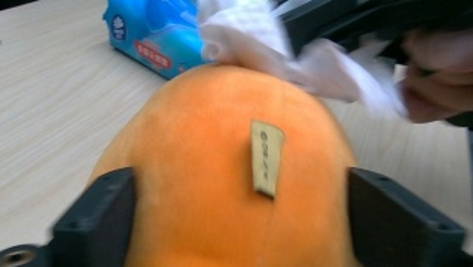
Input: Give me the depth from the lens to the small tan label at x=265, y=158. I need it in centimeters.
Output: 8.3 cm.
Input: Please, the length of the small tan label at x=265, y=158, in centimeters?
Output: 2.0 cm.
